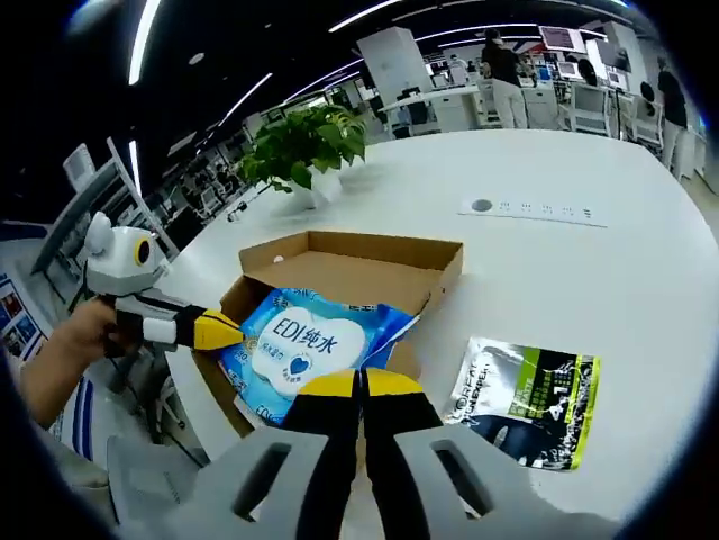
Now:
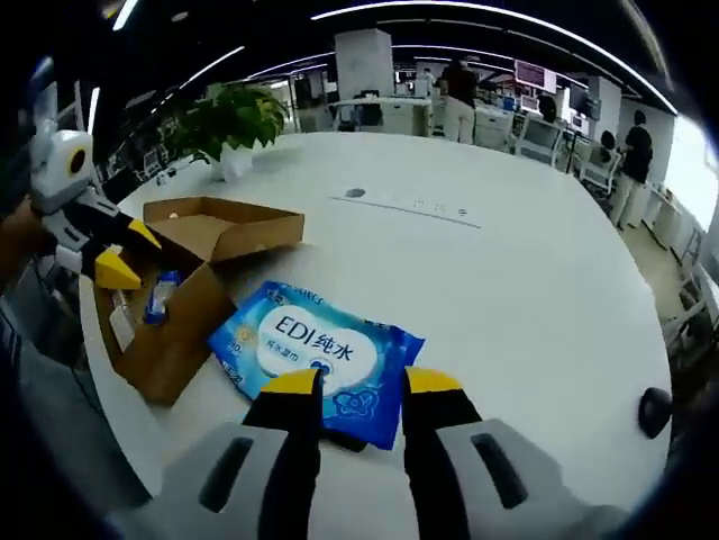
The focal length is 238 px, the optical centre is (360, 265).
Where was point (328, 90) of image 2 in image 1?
[368, 97]
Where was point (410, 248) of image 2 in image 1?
[565, 262]
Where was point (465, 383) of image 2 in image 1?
[632, 388]
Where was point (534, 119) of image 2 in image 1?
[578, 85]
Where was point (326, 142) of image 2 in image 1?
[408, 150]
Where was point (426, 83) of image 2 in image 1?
[460, 70]
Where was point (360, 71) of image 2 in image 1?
[393, 72]
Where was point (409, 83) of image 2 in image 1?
[444, 73]
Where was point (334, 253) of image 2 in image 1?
[499, 281]
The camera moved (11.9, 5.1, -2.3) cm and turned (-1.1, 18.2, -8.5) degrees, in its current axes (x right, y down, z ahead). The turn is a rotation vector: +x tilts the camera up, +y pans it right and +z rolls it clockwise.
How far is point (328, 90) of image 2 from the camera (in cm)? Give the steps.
Same point in image 1: (368, 97)
Lens distortion: too large to triangulate
Depth ≈ 458.5 cm
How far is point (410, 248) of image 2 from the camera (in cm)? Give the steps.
Same point in image 1: (565, 262)
Lens distortion: too large to triangulate
Depth ≈ 32.9 cm
